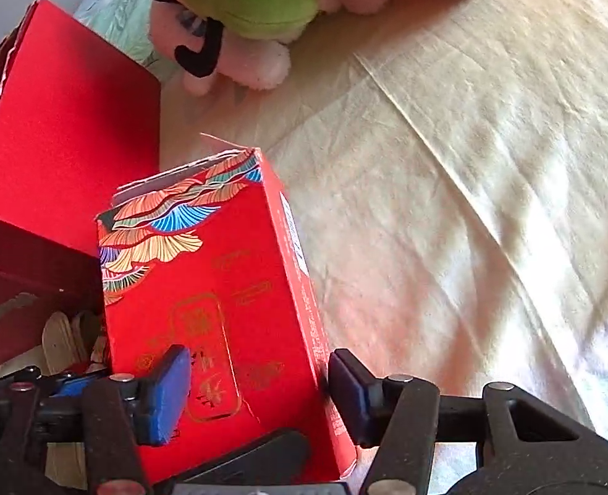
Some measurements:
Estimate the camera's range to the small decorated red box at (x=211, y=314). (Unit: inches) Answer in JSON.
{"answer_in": 5.8}
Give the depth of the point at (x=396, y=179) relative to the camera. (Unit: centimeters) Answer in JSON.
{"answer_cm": 20.7}
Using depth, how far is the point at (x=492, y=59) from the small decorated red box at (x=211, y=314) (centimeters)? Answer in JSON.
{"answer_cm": 17.3}
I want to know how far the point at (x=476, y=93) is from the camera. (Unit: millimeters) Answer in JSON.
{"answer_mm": 197}
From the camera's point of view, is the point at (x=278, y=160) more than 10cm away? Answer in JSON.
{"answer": true}
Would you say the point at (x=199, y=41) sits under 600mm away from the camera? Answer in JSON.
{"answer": true}
